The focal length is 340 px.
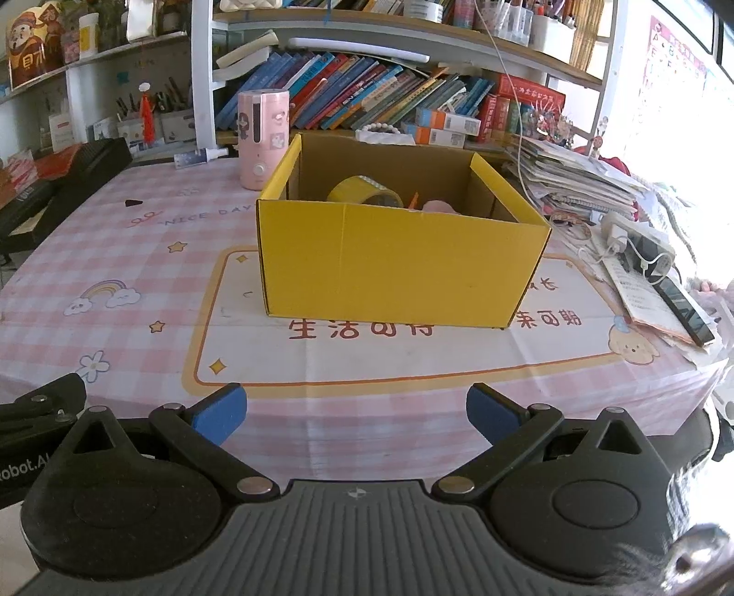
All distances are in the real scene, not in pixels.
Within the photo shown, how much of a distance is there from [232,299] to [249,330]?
49 mm

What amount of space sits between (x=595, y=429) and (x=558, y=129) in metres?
0.913

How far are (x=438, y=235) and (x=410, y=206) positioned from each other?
0.605 ft

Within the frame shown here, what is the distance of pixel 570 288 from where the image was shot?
40.0 centimetres

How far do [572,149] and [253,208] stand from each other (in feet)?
2.732

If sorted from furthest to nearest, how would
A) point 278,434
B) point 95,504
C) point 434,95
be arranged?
point 434,95
point 278,434
point 95,504

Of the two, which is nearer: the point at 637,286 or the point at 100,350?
the point at 100,350

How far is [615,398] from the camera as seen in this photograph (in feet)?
0.879

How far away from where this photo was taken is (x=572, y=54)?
530mm

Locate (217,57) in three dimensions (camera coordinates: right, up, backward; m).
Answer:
(-0.321, 0.576, -0.598)

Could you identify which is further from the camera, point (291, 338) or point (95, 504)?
point (291, 338)

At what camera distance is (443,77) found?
2.215ft

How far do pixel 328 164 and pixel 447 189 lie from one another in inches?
6.46

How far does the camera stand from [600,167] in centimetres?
49.3

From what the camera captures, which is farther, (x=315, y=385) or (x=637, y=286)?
(x=637, y=286)

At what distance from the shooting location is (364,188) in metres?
0.346

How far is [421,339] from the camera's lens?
311 millimetres

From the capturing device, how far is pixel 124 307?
0.304 m

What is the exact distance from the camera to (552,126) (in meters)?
0.678

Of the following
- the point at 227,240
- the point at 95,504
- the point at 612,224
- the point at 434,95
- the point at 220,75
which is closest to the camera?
the point at 95,504

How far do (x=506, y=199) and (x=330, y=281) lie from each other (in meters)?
0.205

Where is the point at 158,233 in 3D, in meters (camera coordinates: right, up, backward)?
(-0.274, 0.100, -0.414)

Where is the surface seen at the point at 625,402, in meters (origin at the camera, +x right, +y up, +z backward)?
(0.283, -0.102, -0.266)
